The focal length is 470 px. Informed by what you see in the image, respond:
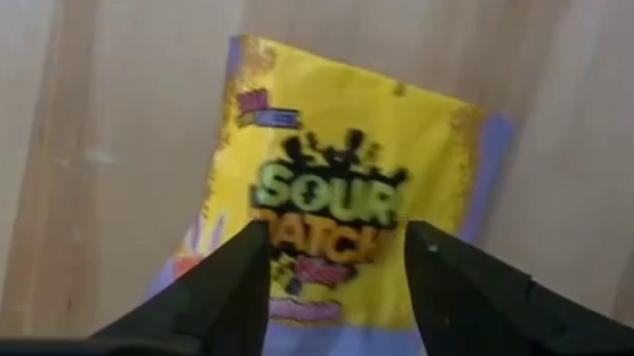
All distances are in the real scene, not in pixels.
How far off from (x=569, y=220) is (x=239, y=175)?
0.292 ft

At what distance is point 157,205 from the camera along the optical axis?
0.407 ft

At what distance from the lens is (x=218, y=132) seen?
0.396ft

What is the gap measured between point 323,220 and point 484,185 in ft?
0.149

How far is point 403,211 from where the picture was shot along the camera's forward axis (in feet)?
0.380

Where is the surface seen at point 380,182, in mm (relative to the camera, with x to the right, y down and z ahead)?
(15, 1, 112)

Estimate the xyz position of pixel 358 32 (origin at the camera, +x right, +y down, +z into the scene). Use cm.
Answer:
(1.0, -3.7, 11.7)

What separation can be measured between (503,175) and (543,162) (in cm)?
1.1

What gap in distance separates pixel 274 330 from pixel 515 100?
0.085 m

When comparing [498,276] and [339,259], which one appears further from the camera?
[339,259]

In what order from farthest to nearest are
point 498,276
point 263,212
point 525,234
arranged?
1. point 525,234
2. point 263,212
3. point 498,276

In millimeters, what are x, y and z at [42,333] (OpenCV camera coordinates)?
(-77, 44, 130)

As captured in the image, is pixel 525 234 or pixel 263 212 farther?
pixel 525 234

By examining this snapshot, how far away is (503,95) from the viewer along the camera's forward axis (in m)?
0.122

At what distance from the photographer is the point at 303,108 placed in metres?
0.105

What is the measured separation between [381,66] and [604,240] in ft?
0.254

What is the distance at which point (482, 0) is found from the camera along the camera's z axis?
117 mm

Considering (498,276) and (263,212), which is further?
(263,212)

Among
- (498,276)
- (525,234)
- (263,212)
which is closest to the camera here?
(498,276)

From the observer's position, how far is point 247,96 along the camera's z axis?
0.355 feet

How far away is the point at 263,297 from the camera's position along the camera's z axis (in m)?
0.092

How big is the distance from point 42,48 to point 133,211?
47 millimetres

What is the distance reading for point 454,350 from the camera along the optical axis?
83 mm
